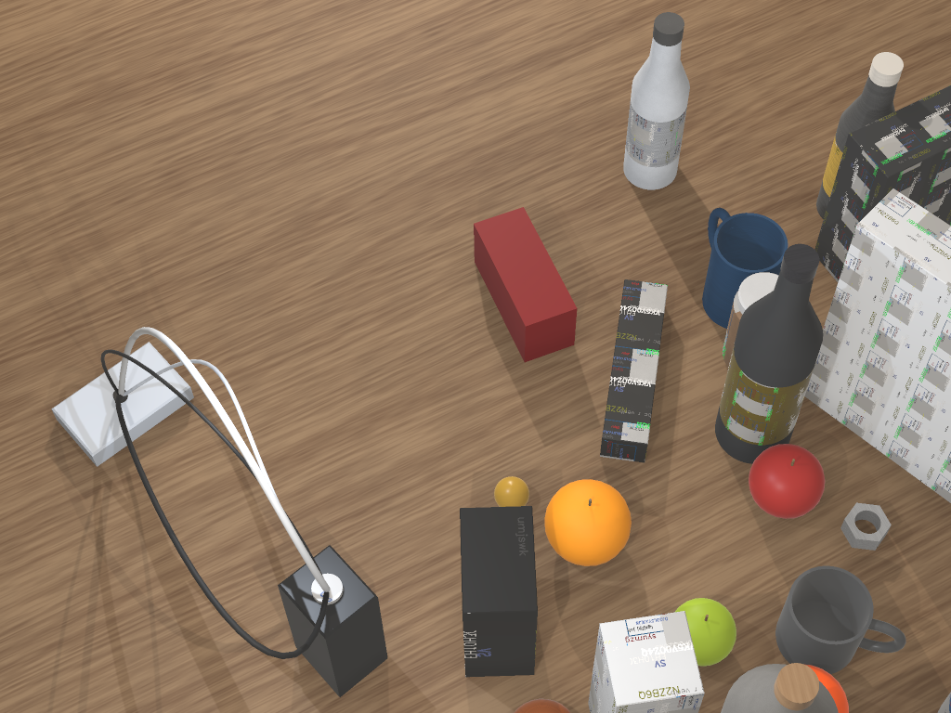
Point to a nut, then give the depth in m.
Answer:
[871, 516], 1.535 m

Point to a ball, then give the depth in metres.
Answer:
[511,492], 1.528 metres

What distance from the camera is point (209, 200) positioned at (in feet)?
5.768

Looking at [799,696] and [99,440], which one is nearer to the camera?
[799,696]

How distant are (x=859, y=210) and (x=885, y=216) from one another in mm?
213

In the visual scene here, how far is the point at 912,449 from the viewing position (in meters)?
1.539

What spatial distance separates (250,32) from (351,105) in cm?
16.9

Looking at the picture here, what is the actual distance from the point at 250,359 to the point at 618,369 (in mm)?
381

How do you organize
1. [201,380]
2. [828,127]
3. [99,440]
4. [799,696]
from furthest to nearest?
[828,127]
[99,440]
[201,380]
[799,696]

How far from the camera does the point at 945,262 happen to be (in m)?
1.348

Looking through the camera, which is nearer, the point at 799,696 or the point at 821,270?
the point at 799,696

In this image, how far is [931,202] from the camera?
5.271 ft

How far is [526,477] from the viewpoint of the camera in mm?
1574

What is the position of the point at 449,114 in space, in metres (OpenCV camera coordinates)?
(-0.029, -0.277, 1.819)

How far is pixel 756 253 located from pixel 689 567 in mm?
349

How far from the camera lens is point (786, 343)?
1.405 m

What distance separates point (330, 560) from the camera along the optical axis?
1368 millimetres

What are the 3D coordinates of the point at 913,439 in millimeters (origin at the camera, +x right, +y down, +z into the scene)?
(421, 80, 1526)

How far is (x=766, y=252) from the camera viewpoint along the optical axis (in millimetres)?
1642
